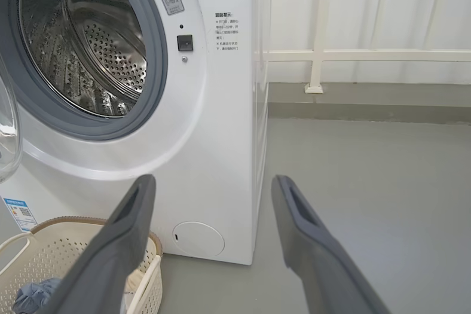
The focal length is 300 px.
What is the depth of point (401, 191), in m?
0.746
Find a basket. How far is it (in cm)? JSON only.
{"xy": [6, 247], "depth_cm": 51.0}
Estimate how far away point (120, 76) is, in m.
0.755
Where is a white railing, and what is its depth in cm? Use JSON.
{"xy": [419, 55], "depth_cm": 101.7}
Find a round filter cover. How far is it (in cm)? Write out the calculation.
Position in the image: (198, 238)
Endpoints: (173, 236), (224, 243)
Apparent size = sqrt((224 - 173)^2 + (243 - 236)^2) = 51 px
Physical size: about 10.0 cm
Distance = focal length * physical size / apparent size = 300 * 10.0 / 51 = 58.8 cm
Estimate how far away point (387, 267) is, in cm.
56.5
